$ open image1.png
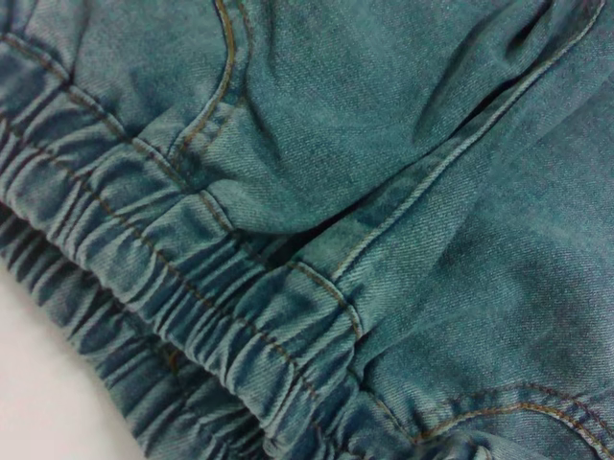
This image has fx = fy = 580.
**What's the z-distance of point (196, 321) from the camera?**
~0.187 m

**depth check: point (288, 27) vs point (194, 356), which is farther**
point (288, 27)

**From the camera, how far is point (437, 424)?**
~0.213 m

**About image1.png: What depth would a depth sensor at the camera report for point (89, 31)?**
~0.203 m

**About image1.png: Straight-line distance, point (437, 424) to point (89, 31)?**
~0.185 m

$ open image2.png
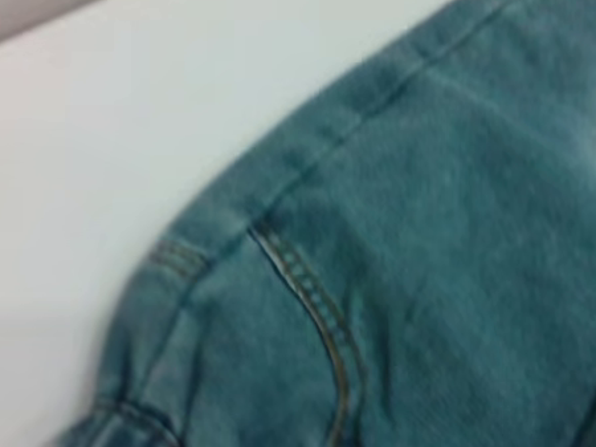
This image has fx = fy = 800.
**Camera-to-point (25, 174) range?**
~0.294 m

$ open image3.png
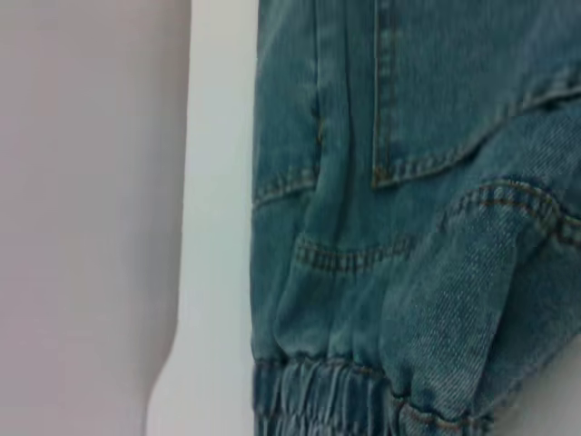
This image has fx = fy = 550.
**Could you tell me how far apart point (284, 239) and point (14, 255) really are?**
~0.156 m

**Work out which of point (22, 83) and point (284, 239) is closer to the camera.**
point (284, 239)

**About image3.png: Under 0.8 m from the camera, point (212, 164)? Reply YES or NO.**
YES

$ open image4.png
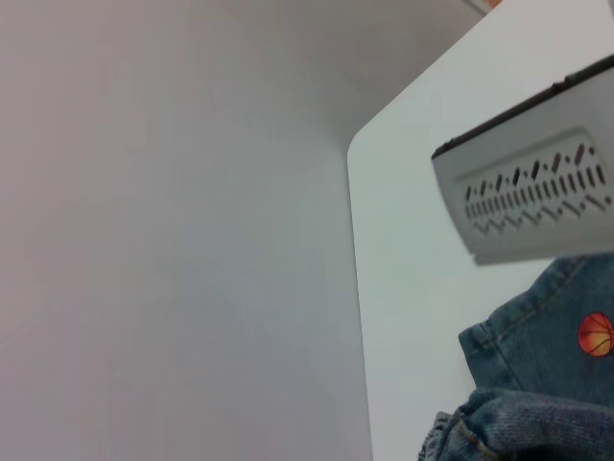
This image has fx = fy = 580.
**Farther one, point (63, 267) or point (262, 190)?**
point (262, 190)

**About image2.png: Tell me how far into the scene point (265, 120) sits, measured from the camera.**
~0.322 m

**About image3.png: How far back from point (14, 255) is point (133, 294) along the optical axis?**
~0.064 m

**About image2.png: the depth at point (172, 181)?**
~0.302 m

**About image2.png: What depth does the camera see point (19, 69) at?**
~0.315 m

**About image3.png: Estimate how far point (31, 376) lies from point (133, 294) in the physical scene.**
~0.080 m

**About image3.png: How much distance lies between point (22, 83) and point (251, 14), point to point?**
~0.135 m

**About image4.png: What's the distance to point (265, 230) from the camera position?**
~0.403 m

